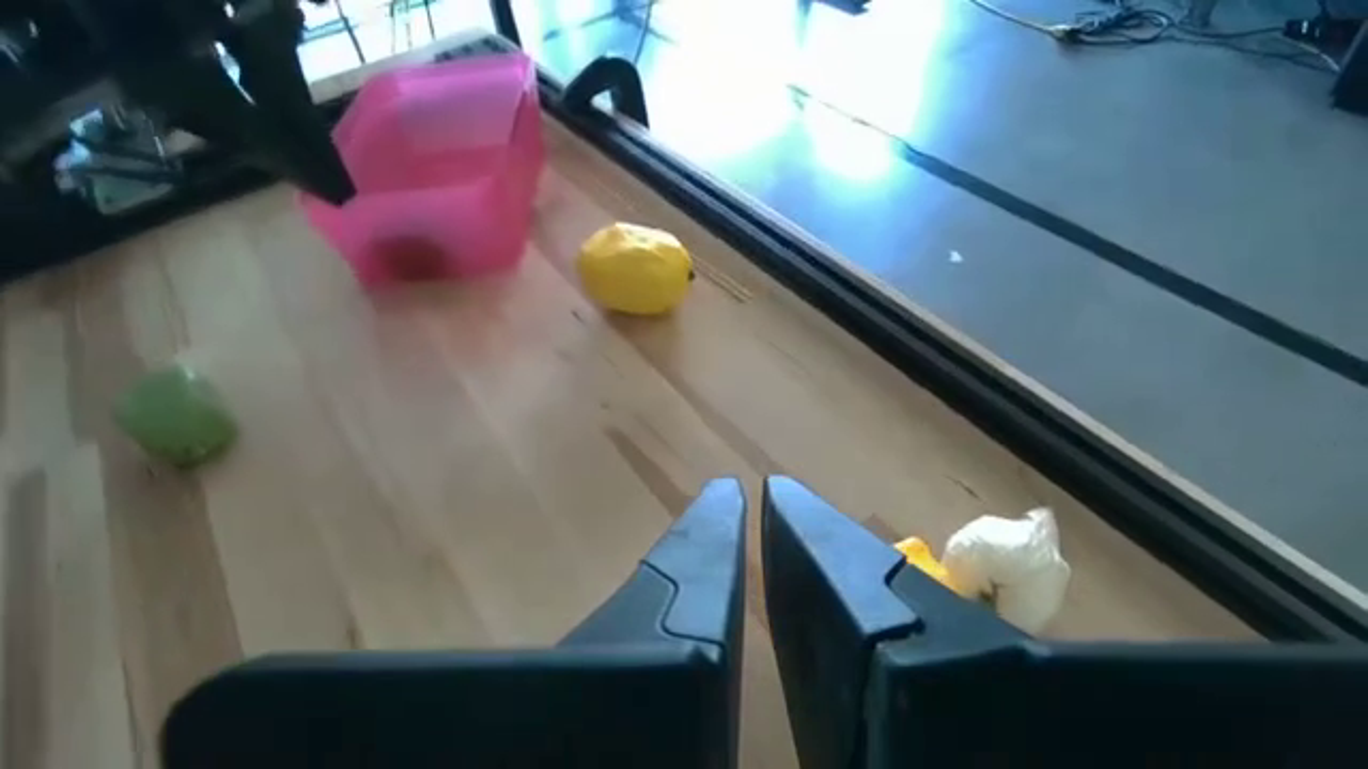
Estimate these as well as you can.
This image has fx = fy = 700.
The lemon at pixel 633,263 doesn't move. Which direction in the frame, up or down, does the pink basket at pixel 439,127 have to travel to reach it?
Down.
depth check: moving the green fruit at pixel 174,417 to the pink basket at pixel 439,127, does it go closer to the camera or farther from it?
Farther.
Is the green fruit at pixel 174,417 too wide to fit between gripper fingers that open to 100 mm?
No.
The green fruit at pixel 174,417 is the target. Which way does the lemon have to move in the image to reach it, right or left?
Left.
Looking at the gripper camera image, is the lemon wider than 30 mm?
Yes.
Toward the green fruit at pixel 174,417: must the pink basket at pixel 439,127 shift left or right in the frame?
Left.
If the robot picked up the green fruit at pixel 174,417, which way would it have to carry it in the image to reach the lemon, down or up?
Up.
